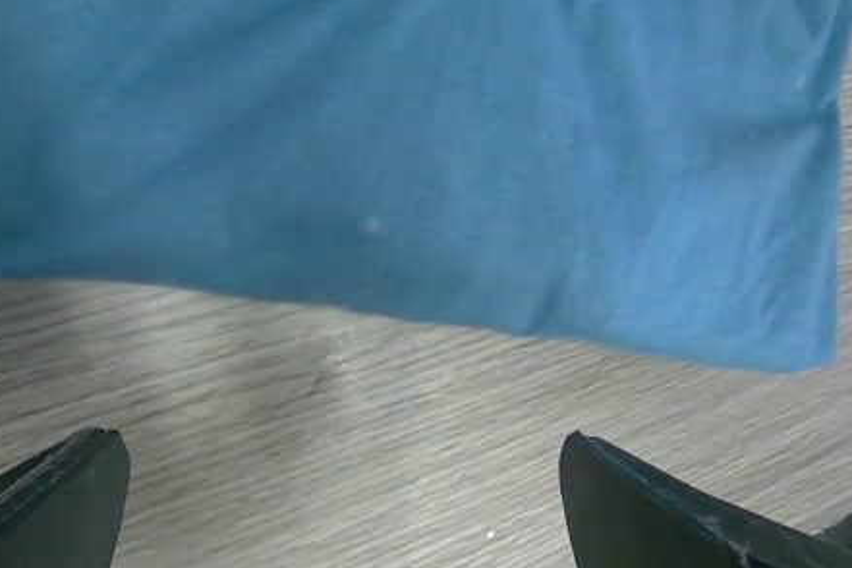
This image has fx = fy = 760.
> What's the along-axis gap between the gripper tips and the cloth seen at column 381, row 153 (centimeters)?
approximately 5 cm
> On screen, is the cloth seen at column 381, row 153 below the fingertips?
no
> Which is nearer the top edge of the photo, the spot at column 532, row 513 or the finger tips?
the finger tips
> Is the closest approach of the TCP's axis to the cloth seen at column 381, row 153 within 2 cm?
no
